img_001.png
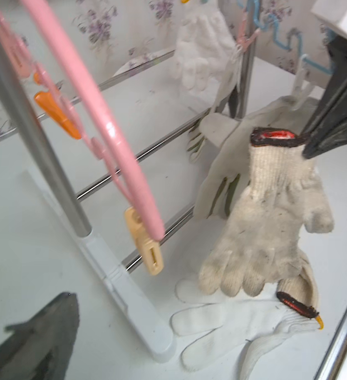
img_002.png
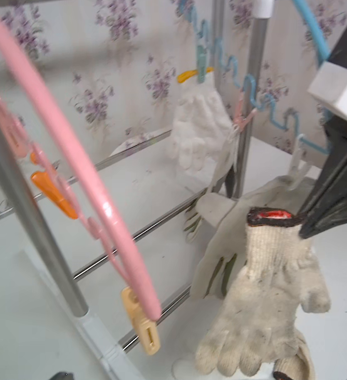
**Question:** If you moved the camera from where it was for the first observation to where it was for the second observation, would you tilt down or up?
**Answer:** up

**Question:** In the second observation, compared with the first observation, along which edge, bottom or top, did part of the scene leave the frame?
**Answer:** bottom

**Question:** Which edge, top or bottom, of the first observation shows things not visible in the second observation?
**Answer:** bottom

